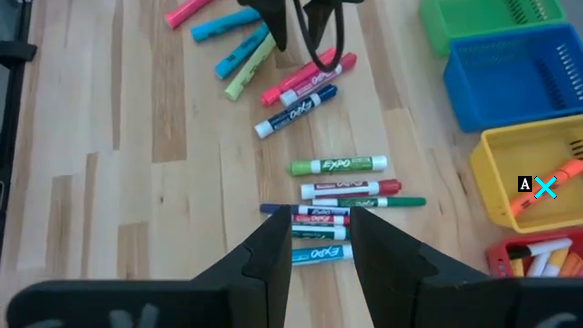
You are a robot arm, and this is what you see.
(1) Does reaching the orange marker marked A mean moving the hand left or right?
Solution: Right, I think.
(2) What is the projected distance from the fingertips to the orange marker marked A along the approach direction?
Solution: Roughly 0.218 m ahead of the tips.
